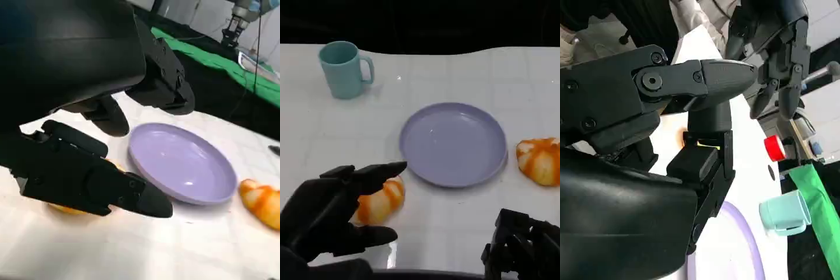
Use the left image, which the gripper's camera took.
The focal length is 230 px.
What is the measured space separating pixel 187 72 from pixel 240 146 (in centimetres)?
39.5

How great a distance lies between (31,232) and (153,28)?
89.5 centimetres

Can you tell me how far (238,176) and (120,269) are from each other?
0.310 metres

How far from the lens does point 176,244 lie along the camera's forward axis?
0.272m

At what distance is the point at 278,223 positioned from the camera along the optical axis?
1.102 feet

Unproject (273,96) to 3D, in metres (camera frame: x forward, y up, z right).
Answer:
(0.860, 0.168, 0.514)

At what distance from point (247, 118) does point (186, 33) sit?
504 millimetres

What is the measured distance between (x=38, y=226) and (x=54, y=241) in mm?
24

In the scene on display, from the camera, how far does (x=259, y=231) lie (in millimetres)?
337

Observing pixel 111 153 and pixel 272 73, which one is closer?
pixel 111 153

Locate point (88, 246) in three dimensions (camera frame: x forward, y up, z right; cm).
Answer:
(23.6, -10.9, -5.3)

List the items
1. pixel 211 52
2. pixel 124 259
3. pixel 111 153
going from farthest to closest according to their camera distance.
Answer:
1. pixel 211 52
2. pixel 111 153
3. pixel 124 259

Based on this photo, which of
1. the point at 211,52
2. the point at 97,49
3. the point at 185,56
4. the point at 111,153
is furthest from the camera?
the point at 211,52

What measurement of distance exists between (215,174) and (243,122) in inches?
23.77

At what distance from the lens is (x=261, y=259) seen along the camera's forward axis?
0.964 ft

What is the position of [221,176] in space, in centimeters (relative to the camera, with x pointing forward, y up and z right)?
(39.9, -6.6, 14.4)

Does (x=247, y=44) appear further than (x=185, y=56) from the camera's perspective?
Yes

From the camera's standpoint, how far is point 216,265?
266 millimetres

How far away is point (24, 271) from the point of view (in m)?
0.199

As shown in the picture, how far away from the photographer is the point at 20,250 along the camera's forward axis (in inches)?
8.35

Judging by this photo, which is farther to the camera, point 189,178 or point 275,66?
point 275,66

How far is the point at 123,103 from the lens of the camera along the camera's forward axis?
53.9 cm

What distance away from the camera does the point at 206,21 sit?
1.884 m
